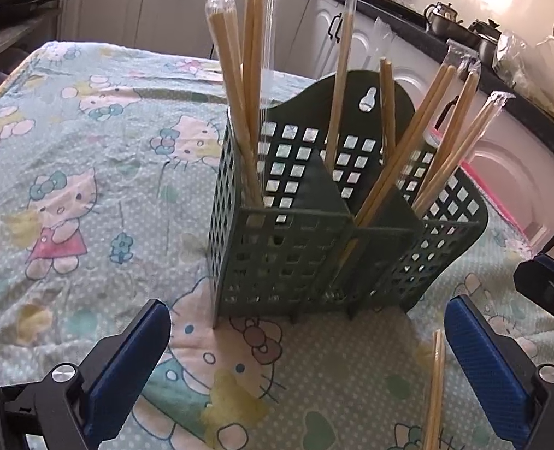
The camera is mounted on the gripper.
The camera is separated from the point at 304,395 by 20 cm.
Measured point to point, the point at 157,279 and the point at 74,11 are 170 cm apart.
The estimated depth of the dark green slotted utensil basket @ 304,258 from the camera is 19 cm.
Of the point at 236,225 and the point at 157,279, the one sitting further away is the point at 157,279.
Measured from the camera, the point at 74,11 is 118 cm away.
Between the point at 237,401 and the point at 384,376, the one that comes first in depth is the point at 237,401.
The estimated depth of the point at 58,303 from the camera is 19 cm.
